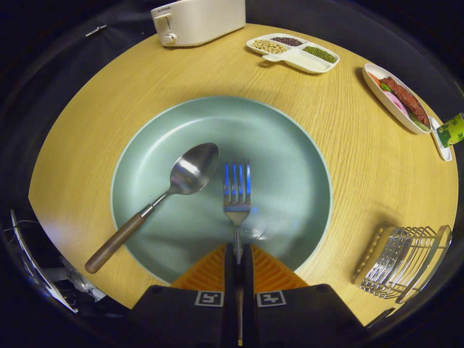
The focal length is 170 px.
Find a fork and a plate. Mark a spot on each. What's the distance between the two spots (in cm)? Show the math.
Fork: pixel (237, 182), depth ≈ 15.5 cm
Plate: pixel (254, 131), depth ≈ 16.6 cm
Offset in the image plane ≈ 6.1 cm
Depth offset = 16.6 − 15.5 = 1.1 cm
Total distance = √(offset in the image plane² + depth offset²) = √(6.1² + 1.1²) = 6.2 cm
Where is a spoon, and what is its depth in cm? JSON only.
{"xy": [193, 169], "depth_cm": 15.5}
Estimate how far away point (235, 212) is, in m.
0.15
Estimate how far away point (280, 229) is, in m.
0.15
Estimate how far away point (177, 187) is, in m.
0.15
